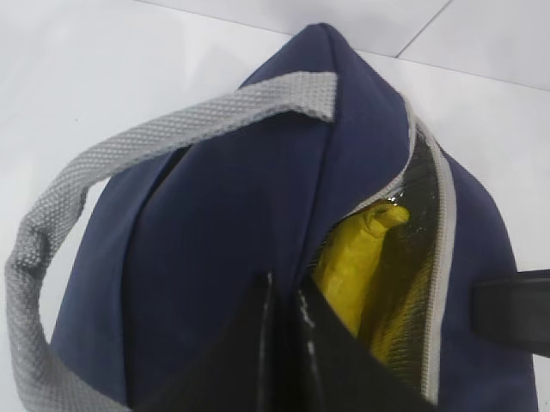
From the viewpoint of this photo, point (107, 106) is 0.361m away.
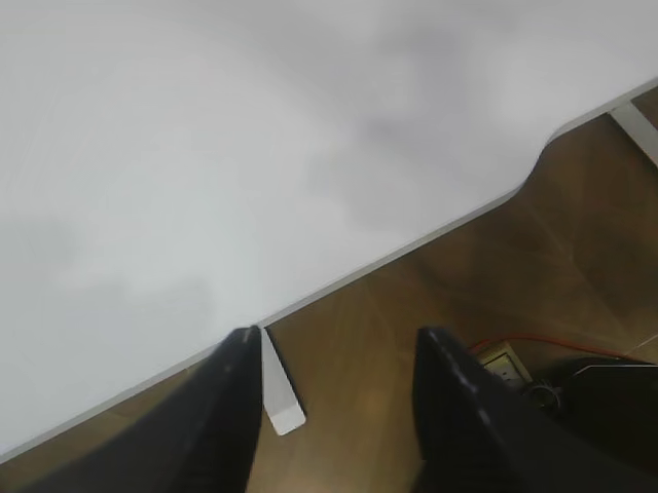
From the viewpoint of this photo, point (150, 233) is 0.341m away.
